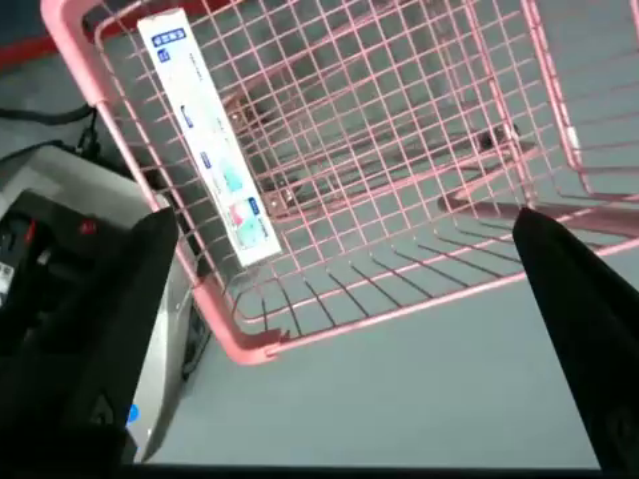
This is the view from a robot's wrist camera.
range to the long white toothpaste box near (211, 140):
0.39 m.
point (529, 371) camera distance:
1.25 m.
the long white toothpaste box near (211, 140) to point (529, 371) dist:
1.19 m.
